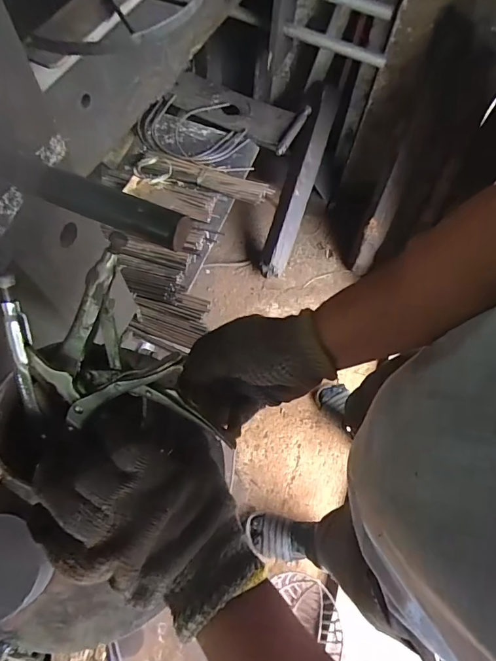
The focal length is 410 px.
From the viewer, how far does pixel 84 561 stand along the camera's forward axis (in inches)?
10.21

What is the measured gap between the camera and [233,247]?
141.0cm

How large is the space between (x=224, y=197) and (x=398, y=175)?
1.833 feet

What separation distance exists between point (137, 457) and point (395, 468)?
0.576 feet

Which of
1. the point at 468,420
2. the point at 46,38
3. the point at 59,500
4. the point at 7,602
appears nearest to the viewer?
the point at 468,420

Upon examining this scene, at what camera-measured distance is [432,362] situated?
11.30 inches

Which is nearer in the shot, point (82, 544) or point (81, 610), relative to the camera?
point (82, 544)

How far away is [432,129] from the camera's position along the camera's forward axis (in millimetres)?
1158

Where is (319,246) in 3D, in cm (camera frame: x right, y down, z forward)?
(26.1, -30.7, 148.5)

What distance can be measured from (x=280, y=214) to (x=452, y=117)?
1.982 feet

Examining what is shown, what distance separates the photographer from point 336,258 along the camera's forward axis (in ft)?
4.75

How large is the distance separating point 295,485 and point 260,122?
103.4 cm

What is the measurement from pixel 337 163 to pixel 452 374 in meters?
1.27

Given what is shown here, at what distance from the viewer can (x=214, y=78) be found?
115.9cm

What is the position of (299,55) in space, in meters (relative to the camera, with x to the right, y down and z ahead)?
(0.155, -0.831, 1.232)

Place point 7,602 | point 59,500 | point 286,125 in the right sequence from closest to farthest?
point 59,500
point 7,602
point 286,125

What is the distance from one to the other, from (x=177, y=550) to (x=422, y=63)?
1.27 meters

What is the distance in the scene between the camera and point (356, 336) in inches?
13.52

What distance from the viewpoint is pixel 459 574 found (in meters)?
0.20

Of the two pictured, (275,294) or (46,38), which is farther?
(275,294)

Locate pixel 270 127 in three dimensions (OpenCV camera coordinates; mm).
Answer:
(63, -570, 1142)

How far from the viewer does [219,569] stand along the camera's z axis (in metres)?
0.28

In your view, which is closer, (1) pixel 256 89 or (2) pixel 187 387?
(2) pixel 187 387
